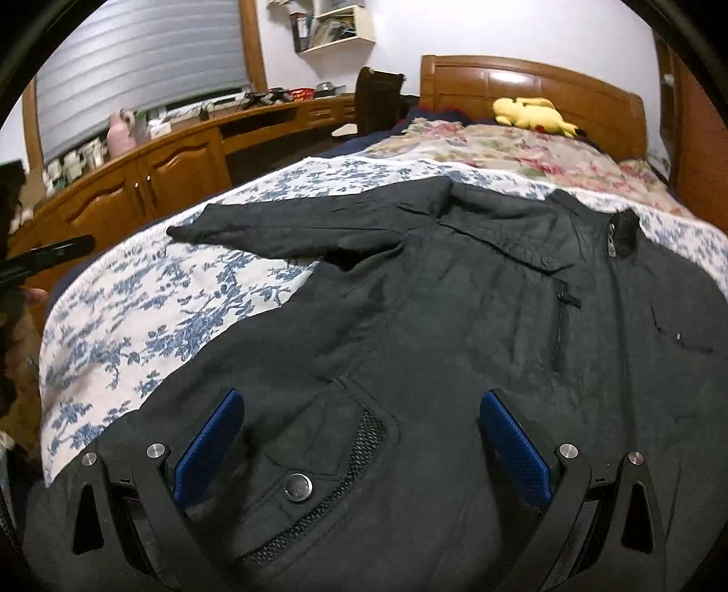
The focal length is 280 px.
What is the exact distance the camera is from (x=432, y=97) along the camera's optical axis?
1395 millimetres

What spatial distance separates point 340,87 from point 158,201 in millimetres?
1669

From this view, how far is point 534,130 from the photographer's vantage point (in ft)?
3.510

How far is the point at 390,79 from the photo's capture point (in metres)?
1.074

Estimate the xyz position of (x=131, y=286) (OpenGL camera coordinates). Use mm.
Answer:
(-248, 29, -232)

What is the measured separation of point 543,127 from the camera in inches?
40.92

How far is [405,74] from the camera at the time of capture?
4.661 feet

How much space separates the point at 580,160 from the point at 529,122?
39.8 cm

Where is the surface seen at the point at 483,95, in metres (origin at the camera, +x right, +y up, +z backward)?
(0.719, 1.293, -1.220)

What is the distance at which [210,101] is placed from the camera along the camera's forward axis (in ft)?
3.738

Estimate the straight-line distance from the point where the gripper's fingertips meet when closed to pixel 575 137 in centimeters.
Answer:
169.7

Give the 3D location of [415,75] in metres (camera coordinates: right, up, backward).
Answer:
(0.351, 1.583, -1.394)

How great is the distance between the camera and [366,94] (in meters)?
1.000

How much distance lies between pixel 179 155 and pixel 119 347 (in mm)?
986

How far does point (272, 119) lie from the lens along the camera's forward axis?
45.31 inches

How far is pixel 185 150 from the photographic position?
0.788m

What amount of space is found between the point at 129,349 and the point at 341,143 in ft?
5.746

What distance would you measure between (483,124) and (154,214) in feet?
5.349

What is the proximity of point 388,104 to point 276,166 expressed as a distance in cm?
66.8
